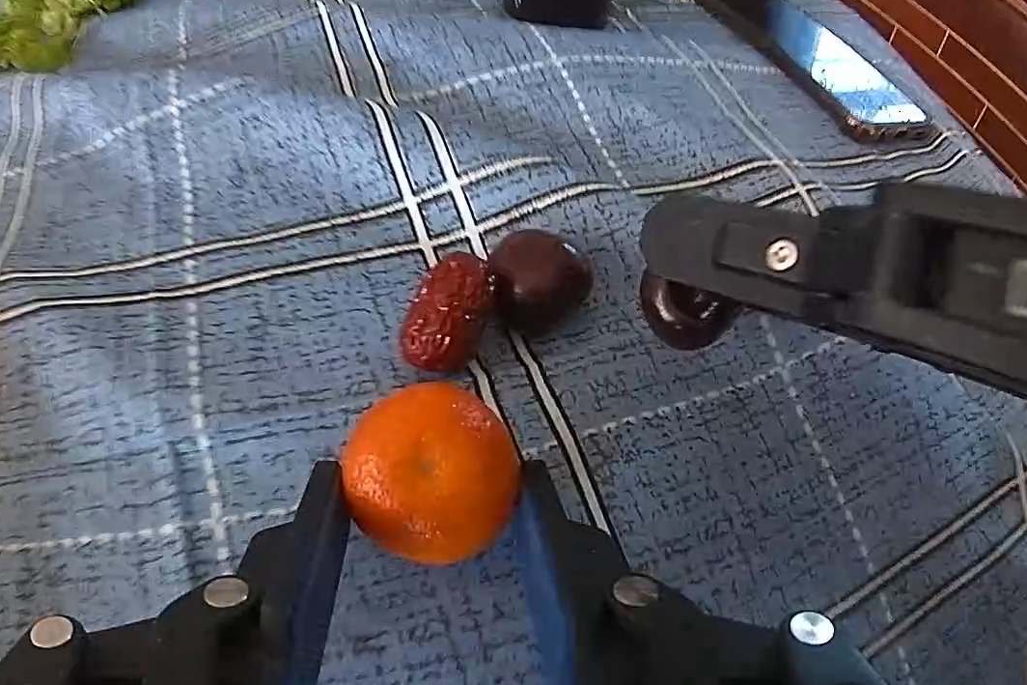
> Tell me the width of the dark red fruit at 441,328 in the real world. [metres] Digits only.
0.019
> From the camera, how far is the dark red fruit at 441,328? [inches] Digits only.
5.5
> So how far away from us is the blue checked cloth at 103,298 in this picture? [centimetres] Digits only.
15.8
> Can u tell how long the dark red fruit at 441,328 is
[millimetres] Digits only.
30
